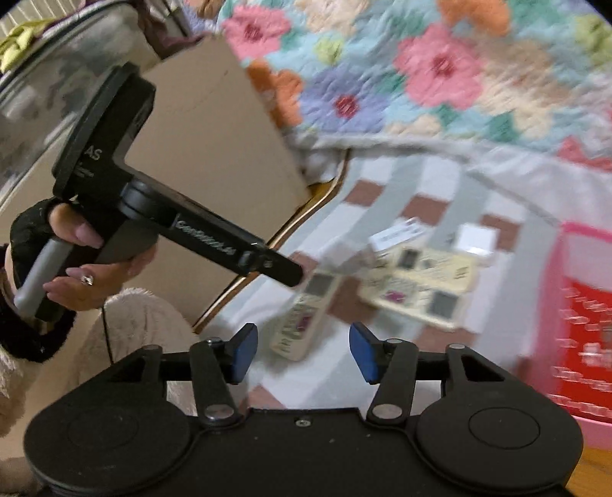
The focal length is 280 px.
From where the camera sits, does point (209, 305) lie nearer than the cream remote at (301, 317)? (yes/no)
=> no
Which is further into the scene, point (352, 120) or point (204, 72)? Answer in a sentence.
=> Of point (352, 120) and point (204, 72), the more distant from the viewpoint is point (352, 120).
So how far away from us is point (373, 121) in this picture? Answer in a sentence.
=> The photo places point (373, 121) at a depth of 17.7 inches.
